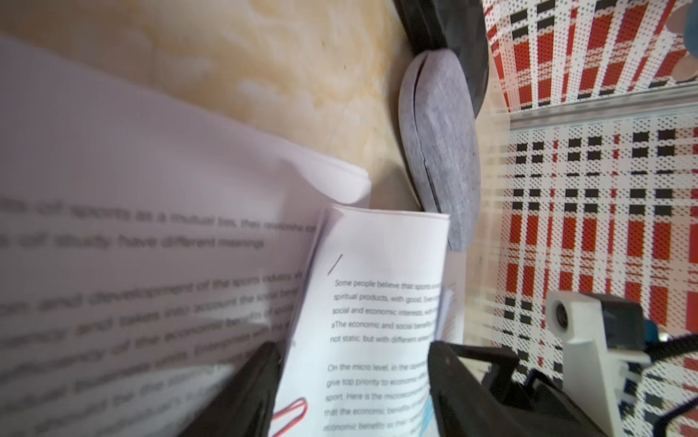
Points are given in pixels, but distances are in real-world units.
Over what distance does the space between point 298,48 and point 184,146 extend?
0.06m

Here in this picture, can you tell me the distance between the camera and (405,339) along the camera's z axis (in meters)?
0.11

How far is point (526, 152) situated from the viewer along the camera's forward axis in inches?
24.67

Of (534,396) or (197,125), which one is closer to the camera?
(197,125)

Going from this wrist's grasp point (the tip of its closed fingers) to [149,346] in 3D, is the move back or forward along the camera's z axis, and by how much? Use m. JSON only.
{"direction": "back", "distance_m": 0.029}

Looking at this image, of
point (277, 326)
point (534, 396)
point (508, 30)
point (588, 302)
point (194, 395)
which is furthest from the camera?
point (508, 30)

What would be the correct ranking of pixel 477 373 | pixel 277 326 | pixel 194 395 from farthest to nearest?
pixel 477 373
pixel 277 326
pixel 194 395

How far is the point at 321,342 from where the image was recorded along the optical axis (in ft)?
0.33

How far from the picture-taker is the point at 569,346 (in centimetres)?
19.2

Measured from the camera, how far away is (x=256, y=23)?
0.08 meters

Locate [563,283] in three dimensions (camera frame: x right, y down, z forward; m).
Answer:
(0.480, 0.143, 0.558)

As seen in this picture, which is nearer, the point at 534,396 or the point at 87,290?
the point at 87,290

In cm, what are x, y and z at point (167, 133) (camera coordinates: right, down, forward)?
(-5.0, -2.1, 6.6)

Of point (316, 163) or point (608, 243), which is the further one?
point (608, 243)

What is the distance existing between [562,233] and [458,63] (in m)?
0.61

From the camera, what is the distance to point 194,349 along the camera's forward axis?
75 mm

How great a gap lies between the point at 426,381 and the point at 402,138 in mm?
125

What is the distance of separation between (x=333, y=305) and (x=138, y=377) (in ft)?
0.20

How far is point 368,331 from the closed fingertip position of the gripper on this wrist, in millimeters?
12

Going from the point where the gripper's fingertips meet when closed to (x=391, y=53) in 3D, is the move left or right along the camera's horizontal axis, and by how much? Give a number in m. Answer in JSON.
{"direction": "right", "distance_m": 0.024}

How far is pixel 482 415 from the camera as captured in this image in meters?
0.06

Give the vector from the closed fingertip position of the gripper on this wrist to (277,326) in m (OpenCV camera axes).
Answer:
(-0.031, -0.009, 0.004)

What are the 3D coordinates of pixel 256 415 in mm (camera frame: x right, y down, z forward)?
(-32, 62, 81)

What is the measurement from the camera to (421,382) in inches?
4.35

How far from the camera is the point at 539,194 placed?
1.975ft

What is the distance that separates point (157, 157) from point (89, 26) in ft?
0.09

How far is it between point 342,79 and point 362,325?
0.350 ft
